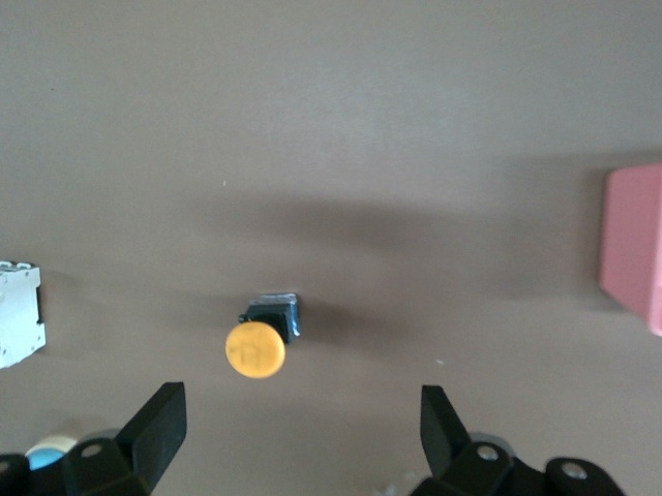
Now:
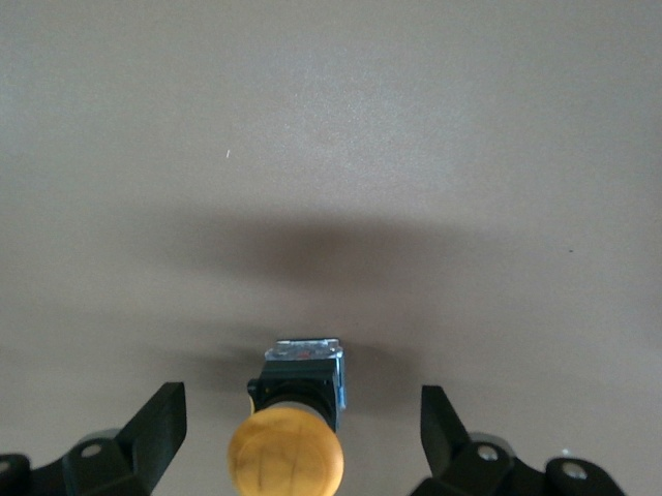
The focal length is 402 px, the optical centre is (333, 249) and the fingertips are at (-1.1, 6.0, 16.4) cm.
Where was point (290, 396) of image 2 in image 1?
[261, 320]
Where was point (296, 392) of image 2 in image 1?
[265, 319]
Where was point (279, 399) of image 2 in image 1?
[255, 321]
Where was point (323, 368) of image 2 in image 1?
[281, 308]
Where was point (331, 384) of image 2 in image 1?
[284, 316]
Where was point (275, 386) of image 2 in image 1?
[253, 317]
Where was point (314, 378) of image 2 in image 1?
[276, 313]
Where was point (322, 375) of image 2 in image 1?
[280, 312]
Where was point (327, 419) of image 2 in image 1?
[280, 334]
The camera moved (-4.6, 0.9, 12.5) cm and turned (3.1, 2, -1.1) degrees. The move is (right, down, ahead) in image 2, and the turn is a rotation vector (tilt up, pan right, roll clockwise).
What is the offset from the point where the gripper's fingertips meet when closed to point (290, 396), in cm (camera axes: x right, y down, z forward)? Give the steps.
In image 1: (261, 320)
Lens distortion: small
With the camera's turn undone = (261, 320) rotated by (-3.1, -2, 1.1) degrees = (244, 342)
Disparity in y = 342 − 396 = -54 px
Pixels from centre = 342 − 249 = 93 px
Depth = (focal length × move down − pixels from centre × move ahead) ÷ disparity = (402 × 0.9 − 93 × 12.5) ÷ (-54) = (361.8 − 1162.5) ÷ (-54) = -800.7 ÷ (-54) = 14.8 cm
Right of the camera = (x − centre x) × depth ÷ focal length = (290 − 333) × 14.8 ÷ 402 = -1.6 cm
Down from the camera = (y − centre y) × depth ÷ focal length = (396 − 249) × 14.8 ÷ 402 = 5.4 cm
Offset = (right, down, depth) − fingertips = (-1.6, 5.4, 14.8) − (-1.1, 6.0, 16.4) = (-0.5, -0.6, -1.6) cm
Would the fingertips close on that exact spot? yes
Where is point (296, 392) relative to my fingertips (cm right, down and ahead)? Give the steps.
In image 1: (265, 319)
Lens distortion: small
With the camera's turn undone = (265, 319) rotated by (-3.1, -2, 1.1) degrees = (248, 341)
Disparity in y = 341 − 392 = -51 px
Pixels from centre = 341 − 249 = 92 px
Depth = (focal length × move down − pixels from centre × move ahead) ÷ disparity = (402 × 0.9 − 92 × 12.5) ÷ (-51) = (361.8 − 1150) ÷ (-51) = -788.2 ÷ (-51) = 15.5 cm
Right of the camera = (x − centre x) × depth ÷ focal length = (296 − 333) × 15.5 ÷ 402 = -1.4 cm
Down from the camera = (y − centre y) × depth ÷ focal length = (392 − 249) × 15.5 ÷ 402 = 5.5 cm
Offset = (right, down, depth) − fingertips = (-1.4, 5.5, 15.5) − (-1.1, 6.0, 16.4) = (-0.3, -0.5, -0.9) cm
Would the fingertips close on that exact spot? yes
